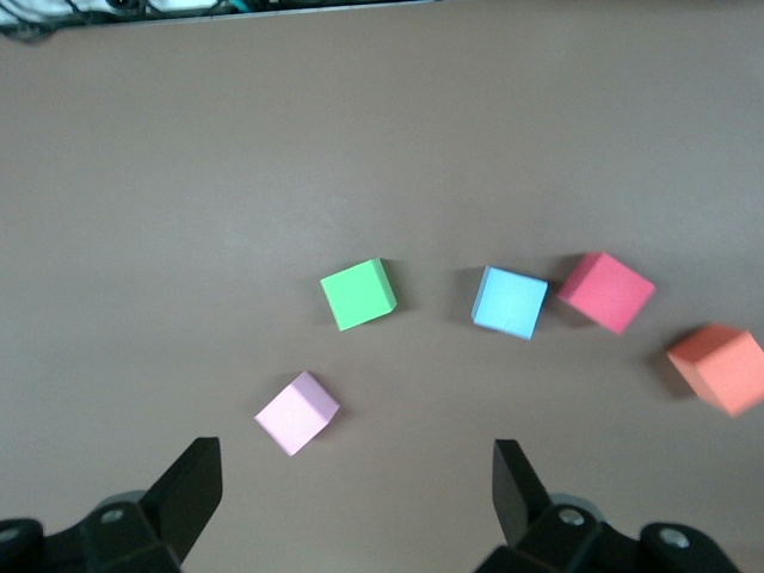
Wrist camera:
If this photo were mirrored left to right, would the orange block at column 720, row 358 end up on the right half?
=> No
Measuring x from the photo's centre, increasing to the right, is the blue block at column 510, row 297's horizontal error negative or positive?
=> Positive
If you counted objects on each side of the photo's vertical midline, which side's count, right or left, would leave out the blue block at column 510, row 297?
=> Left
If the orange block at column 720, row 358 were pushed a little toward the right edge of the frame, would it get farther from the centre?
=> Yes
